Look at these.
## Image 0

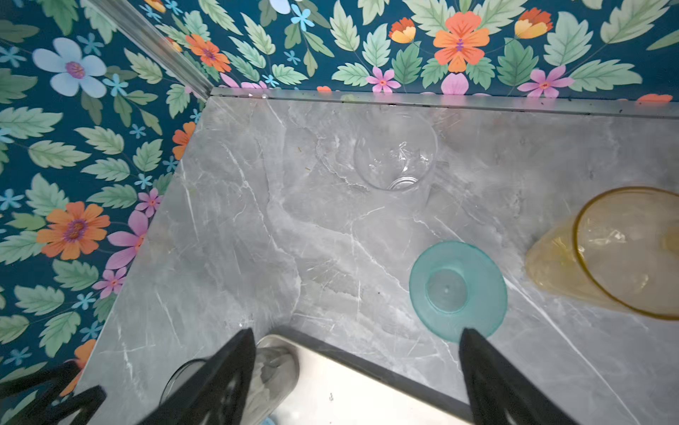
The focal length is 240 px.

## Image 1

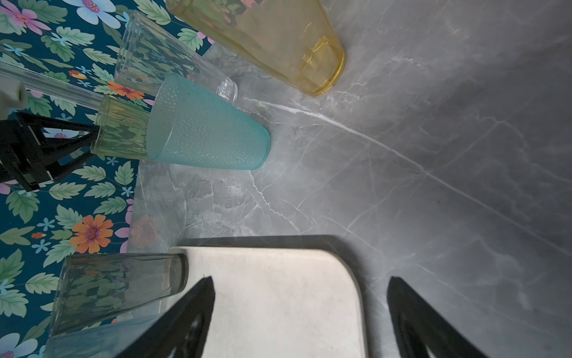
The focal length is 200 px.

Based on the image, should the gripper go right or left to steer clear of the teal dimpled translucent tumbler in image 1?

right

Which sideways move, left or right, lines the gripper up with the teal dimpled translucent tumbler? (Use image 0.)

right

